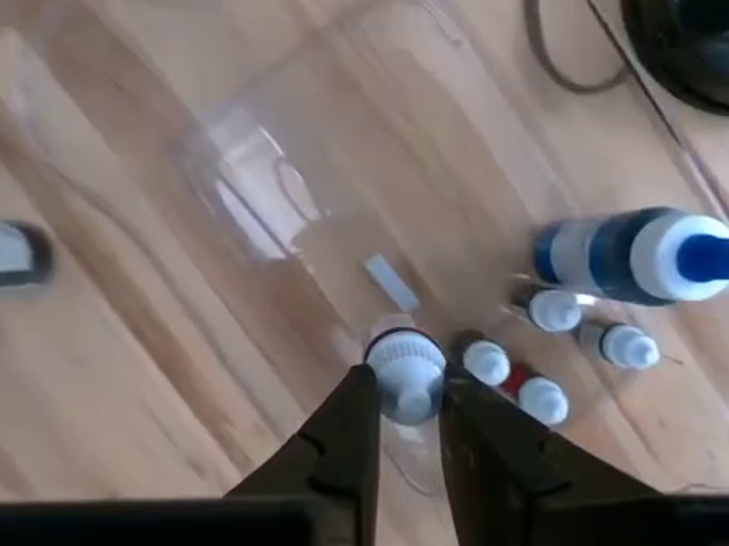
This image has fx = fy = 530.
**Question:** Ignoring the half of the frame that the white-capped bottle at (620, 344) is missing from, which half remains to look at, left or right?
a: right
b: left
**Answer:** a

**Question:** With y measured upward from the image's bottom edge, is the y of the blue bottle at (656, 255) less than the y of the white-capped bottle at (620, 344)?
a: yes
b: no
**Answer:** b

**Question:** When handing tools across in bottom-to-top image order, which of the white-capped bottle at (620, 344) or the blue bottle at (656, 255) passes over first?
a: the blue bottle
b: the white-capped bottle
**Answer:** b

